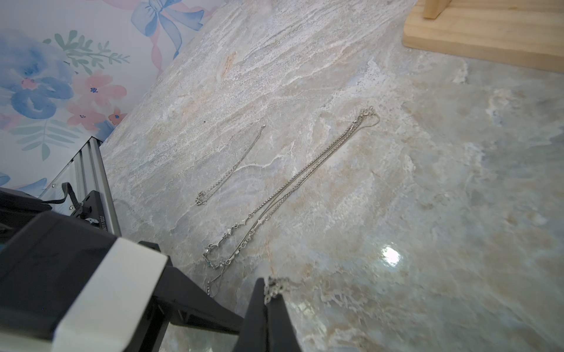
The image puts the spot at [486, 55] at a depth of seventeen centimetres.
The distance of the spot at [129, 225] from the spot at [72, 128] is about thirty-seven centimetres.
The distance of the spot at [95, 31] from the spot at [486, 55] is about sixty-four centimetres.
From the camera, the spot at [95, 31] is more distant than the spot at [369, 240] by twenty-six centimetres.
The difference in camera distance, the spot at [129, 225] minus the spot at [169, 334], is ten centimetres.
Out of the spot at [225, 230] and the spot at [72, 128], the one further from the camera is the spot at [72, 128].
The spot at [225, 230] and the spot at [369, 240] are fourteen centimetres apart.
